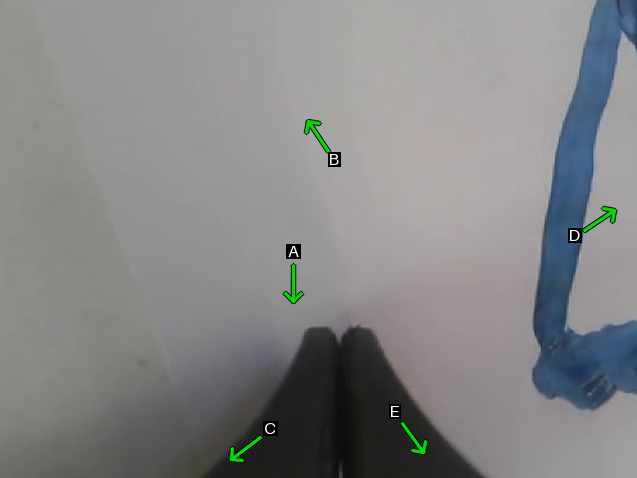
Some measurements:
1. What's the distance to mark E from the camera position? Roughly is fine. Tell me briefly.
Estimated at 3 in.
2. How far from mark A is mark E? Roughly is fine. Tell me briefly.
Somewhere around 2 in.
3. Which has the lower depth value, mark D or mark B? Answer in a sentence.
Mark B is closer.
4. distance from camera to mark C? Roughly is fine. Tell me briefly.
Roughly 3 in.
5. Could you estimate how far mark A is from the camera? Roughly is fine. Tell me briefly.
Roughly 5 in.
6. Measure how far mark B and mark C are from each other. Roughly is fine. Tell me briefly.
~3 in
